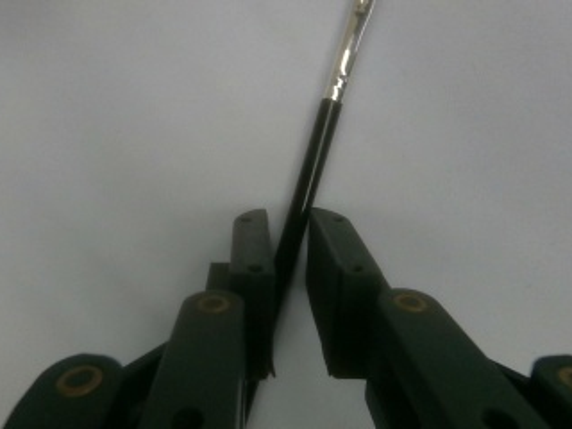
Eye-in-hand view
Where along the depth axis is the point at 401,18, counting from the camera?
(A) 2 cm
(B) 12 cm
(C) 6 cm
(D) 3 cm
B
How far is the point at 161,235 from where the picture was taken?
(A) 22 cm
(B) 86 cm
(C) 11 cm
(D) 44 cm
C
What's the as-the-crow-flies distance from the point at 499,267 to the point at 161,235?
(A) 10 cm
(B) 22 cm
A
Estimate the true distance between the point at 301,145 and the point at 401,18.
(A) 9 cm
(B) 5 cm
B
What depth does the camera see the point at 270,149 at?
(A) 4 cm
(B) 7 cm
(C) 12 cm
C
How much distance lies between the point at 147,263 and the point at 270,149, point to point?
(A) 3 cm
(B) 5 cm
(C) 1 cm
B
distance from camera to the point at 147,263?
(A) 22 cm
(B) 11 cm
B
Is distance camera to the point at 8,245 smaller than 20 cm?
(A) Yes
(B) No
A
